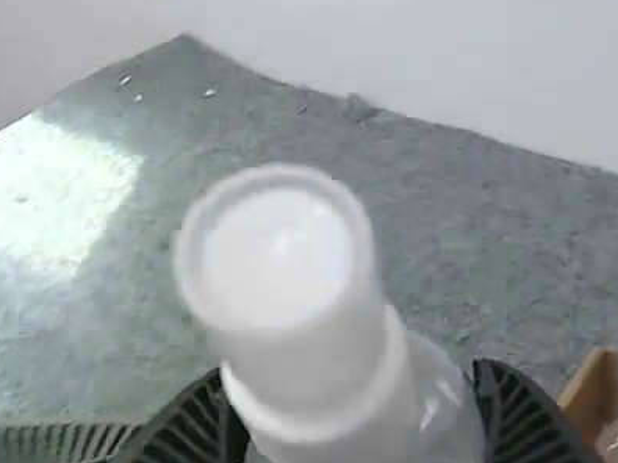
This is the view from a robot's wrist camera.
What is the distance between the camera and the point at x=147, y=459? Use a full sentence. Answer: The point at x=147, y=459 has a depth from the camera of 0.099 metres.
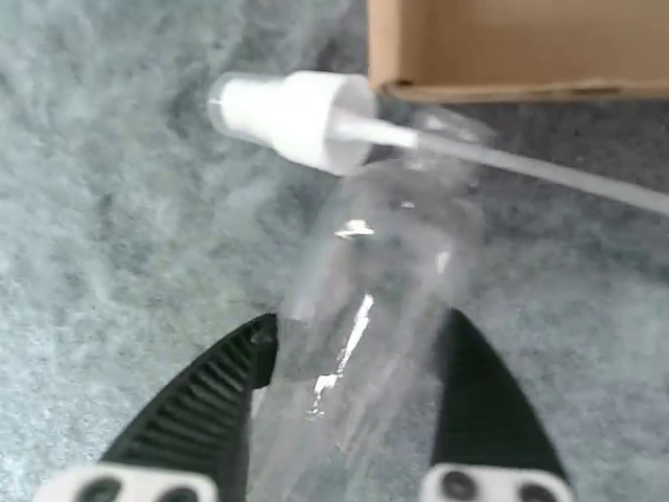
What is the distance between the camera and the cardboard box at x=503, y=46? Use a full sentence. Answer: The cardboard box at x=503, y=46 has a depth from the camera of 0.131 metres.
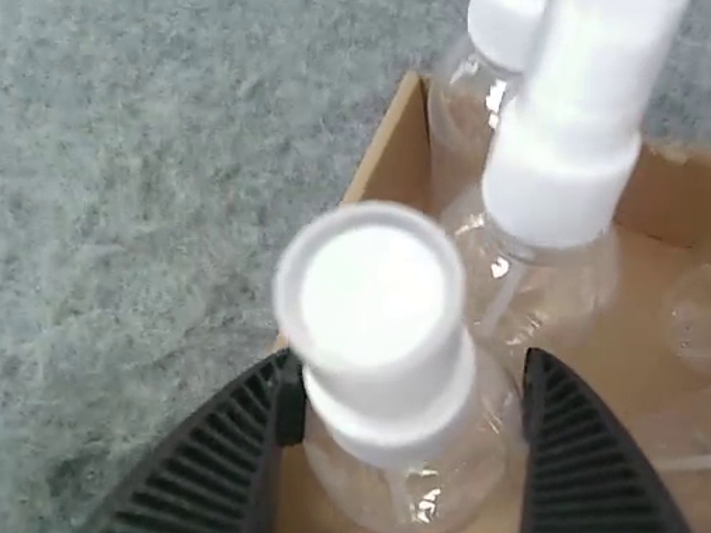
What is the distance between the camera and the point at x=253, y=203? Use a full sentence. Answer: The point at x=253, y=203 has a depth from the camera of 0.261 metres.
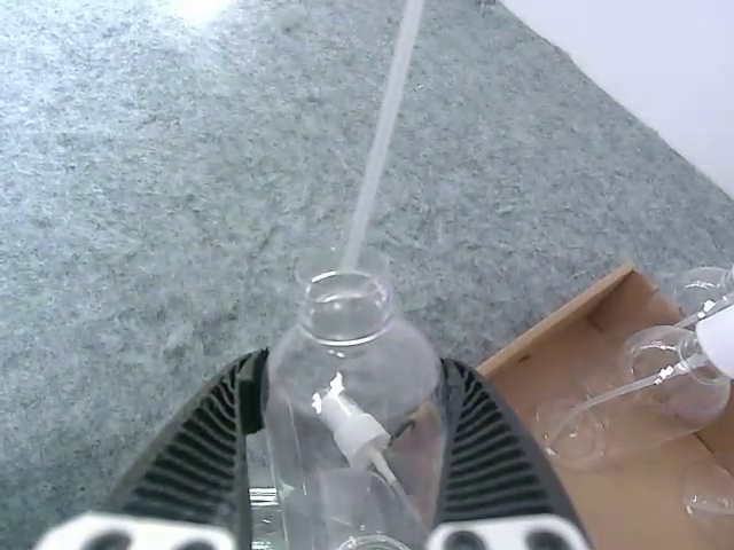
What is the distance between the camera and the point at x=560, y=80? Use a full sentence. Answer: The point at x=560, y=80 has a depth from the camera of 0.419 metres.
